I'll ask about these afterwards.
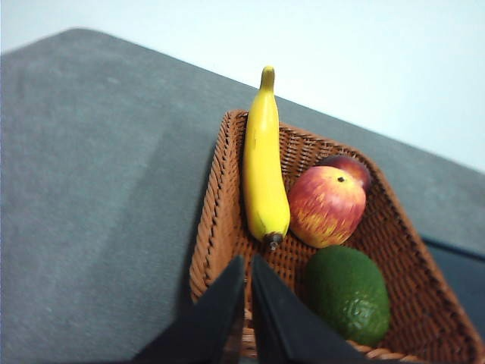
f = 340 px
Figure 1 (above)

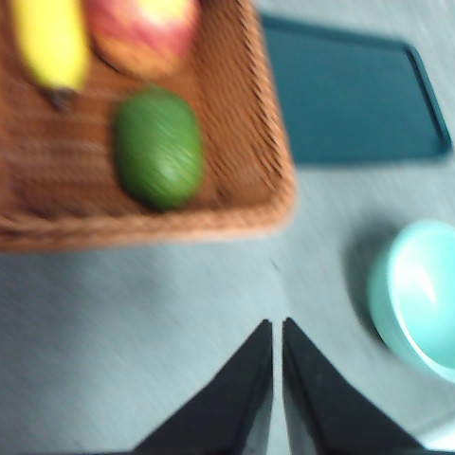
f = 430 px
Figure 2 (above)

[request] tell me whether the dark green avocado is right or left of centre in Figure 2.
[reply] Left
